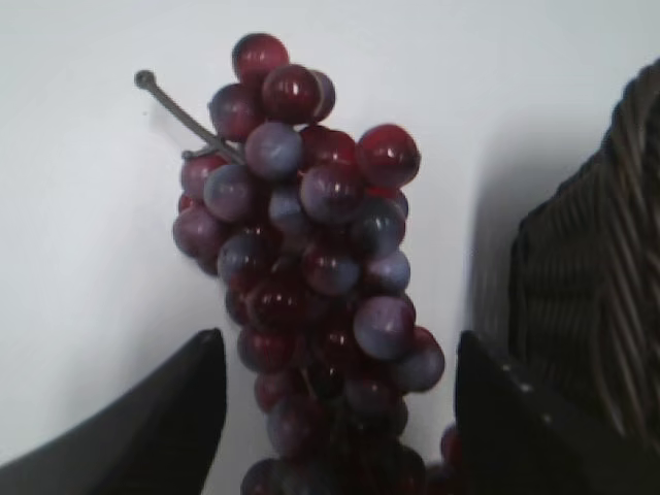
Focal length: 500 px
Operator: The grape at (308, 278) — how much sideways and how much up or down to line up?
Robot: 0.010 meters to the left and 0.006 meters up
